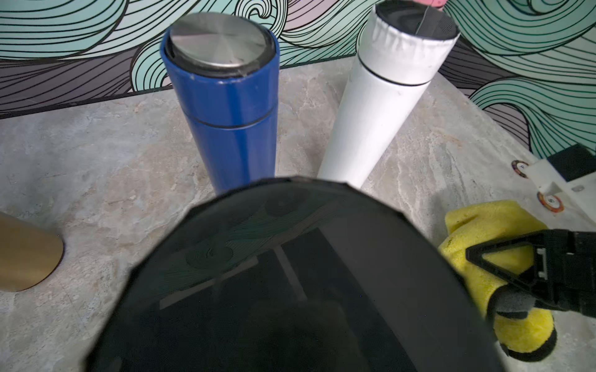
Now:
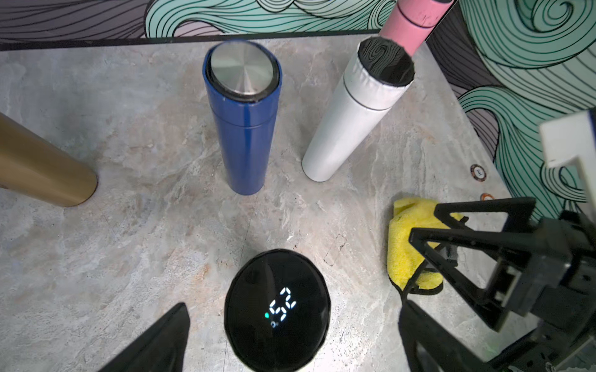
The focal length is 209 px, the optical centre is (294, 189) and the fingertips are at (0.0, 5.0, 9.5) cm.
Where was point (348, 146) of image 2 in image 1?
[374, 151]
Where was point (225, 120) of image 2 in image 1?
[203, 121]
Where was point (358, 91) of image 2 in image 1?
[386, 63]
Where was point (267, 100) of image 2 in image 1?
[261, 75]
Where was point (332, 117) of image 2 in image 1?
[349, 115]
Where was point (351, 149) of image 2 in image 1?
[378, 156]
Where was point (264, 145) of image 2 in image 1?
[266, 155]
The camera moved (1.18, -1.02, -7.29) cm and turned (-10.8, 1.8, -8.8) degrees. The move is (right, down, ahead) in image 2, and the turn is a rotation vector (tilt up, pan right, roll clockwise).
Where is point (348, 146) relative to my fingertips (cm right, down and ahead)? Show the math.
In image 1: (374, 151)
Lens distortion: small
Corrected for the turn = (374, 151) rotated by (10.8, -1.8, 8.8) degrees = (378, 122)
Disparity in x = 378 - 348 = 30 px
Pixels from centre = 378 - 294 = 84 px
Depth = (focal length · move right - pixels from centre · move ahead) / disparity = (209 · 1.18 - 84 · (-7.29)) / 30 = (246.62 - (-612.36)) / 30 = 858.98 / 30 = 28.6 cm
Right of the camera ≈ 7.4 cm
Down from the camera ≈ -5.5 cm
From the fingertips = (right, down, depth) - fingertips = (7.4, -5.5, 28.6) - (0.0, 5.0, 9.5) = (7.4, -10.5, 19.1) cm
Between the fingers? no
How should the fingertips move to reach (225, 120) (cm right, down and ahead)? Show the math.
In image 1: (203, 121)
Lens distortion: small
Corrected for the turn = (203, 121) rotated by (10.8, -1.8, 8.8) degrees = (202, 57)
Disparity in y = 57 - 120 = -63 px
Pixels from centre = 57 - 189 = -132 px
Depth = (focal length · move down - pixels from centre · move ahead) / disparity = (209 · (-1.02) - (-132) · (-7.29)) / (-63) = (-213.18 - 962.28) / (-63) = -1175.46 / (-63) = 18.7 cm
Right of the camera ≈ -6.1 cm
Down from the camera ≈ -5.8 cm
From the fingertips = (right, down, depth) - fingertips = (-6.1, -5.8, 18.7) - (0.0, 5.0, 9.5) = (-6.1, -10.8, 9.2) cm
Between the fingers? no
